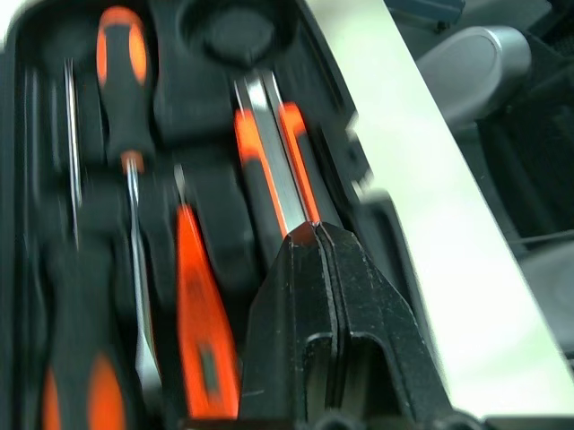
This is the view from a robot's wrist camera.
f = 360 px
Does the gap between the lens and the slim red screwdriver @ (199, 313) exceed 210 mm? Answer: Nope.
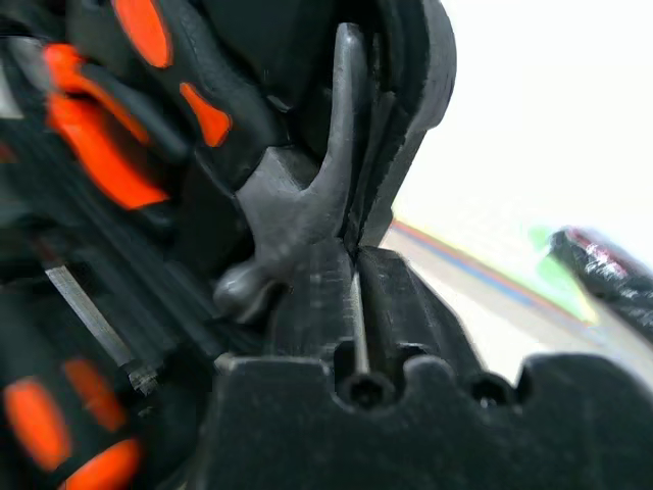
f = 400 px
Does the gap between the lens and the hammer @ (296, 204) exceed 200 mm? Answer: Nope.
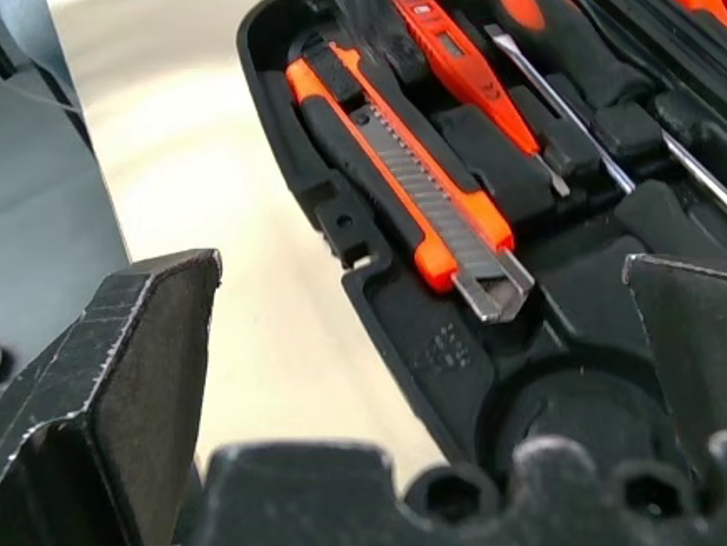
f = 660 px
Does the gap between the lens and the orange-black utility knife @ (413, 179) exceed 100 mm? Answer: Yep.
